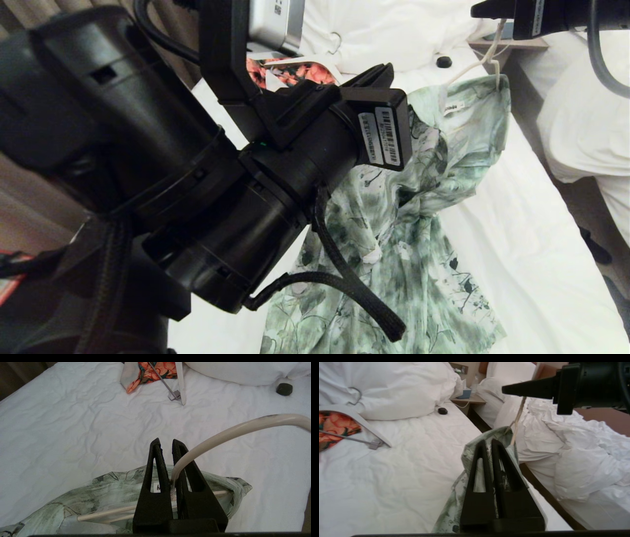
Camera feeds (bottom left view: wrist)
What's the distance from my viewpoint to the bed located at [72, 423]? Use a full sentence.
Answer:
The bed located at [72, 423] lies at roughly 60.5 cm from the camera.
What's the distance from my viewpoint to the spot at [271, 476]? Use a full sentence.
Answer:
The spot at [271, 476] lies at roughly 49.9 cm from the camera.
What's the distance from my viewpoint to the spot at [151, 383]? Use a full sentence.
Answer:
The spot at [151, 383] lies at roughly 69.9 cm from the camera.
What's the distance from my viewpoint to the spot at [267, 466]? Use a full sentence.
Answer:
The spot at [267, 466] lies at roughly 51.4 cm from the camera.
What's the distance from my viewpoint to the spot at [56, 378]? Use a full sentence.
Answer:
The spot at [56, 378] lies at roughly 71.1 cm from the camera.
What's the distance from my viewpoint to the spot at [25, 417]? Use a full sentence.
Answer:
The spot at [25, 417] lies at roughly 60.6 cm from the camera.
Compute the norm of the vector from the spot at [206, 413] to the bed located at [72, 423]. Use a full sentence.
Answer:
In the real scene, the spot at [206, 413] and the bed located at [72, 423] are separated by 52.2 cm, point to point.
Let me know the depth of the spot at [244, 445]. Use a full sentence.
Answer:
Looking through the camera, the spot at [244, 445] is about 54.8 cm away.
